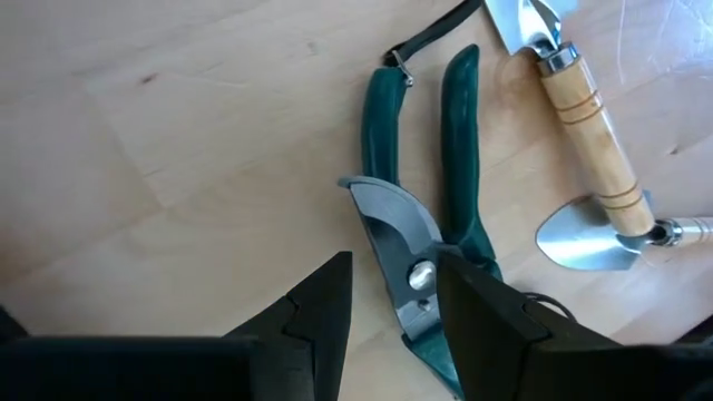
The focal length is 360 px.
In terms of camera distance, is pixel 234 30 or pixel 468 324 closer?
pixel 468 324

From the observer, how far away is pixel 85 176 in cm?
11.8

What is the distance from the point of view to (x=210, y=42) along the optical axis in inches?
4.69

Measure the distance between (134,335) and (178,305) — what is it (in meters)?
0.02

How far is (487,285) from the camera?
0.08 m

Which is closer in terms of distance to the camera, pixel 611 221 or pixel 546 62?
pixel 546 62

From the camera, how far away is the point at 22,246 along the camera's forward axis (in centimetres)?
11.8

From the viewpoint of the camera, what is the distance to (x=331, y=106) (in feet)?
0.45

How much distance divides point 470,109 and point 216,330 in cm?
13.6

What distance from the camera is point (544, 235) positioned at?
0.19 m

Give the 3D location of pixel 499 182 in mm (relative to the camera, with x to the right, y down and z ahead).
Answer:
(66, -10, 171)

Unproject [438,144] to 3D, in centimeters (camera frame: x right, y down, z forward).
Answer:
(3.4, -2.6, 15.5)

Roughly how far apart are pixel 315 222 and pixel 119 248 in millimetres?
71

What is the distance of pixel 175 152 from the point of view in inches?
4.90

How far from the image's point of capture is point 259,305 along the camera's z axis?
0.490 feet

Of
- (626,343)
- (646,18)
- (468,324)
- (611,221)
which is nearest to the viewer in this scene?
(468,324)

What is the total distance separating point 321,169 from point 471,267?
0.07 m

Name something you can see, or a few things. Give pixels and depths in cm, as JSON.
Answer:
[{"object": "trowel", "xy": [606, 167], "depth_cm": 17.5}]
